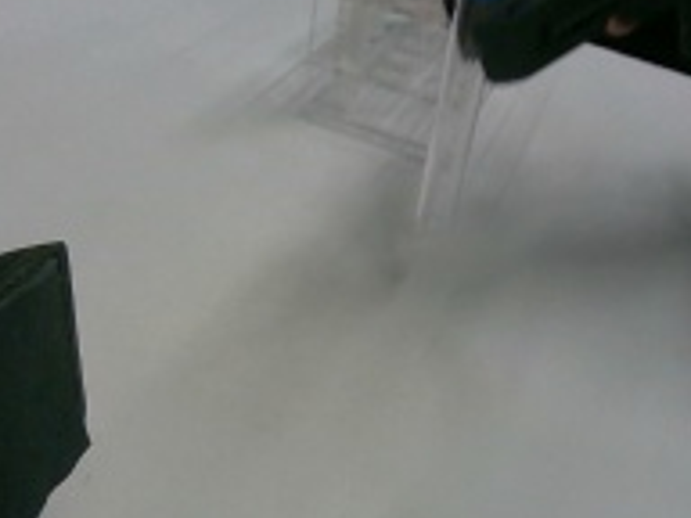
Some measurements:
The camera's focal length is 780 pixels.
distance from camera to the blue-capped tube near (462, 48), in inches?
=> About 9.3in.
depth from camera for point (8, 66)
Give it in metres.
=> Depth: 0.399m.
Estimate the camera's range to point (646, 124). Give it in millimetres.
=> 456mm.
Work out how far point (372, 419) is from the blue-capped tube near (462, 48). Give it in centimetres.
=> They're about 12.0cm apart.
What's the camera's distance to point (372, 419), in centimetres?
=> Roughly 25.4cm.
